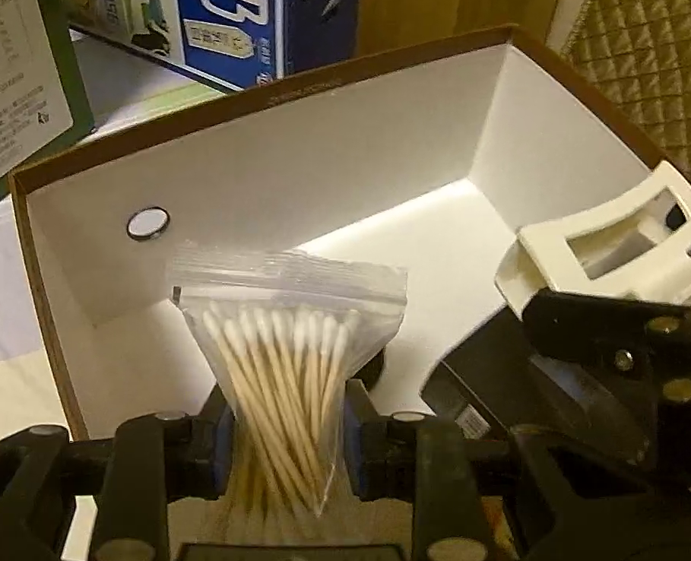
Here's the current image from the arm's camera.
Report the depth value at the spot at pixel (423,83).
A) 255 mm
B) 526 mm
A
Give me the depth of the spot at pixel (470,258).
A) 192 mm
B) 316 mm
B
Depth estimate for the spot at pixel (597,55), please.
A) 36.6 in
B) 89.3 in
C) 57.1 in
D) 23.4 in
D
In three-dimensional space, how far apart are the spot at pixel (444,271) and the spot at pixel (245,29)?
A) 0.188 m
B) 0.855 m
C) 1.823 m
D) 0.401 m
A
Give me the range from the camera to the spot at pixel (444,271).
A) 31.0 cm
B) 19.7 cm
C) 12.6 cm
A
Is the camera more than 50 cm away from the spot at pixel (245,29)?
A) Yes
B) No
B
